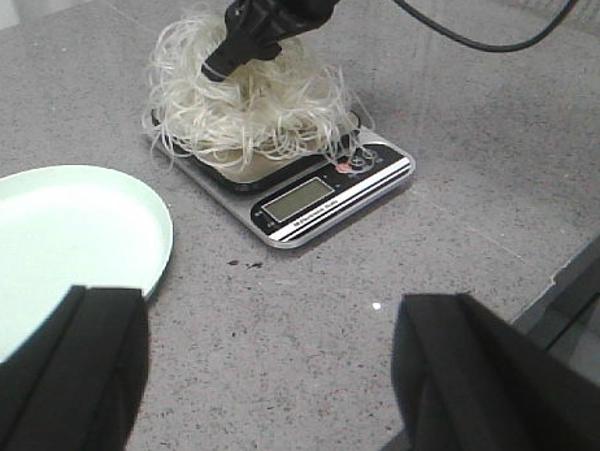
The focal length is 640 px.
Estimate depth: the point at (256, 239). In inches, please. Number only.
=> 18.5
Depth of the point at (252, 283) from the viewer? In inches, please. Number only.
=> 17.3
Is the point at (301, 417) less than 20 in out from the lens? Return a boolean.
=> true
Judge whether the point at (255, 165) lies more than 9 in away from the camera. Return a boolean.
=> true
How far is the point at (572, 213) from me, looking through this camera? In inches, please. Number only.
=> 19.4
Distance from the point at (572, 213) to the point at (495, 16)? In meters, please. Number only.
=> 0.341
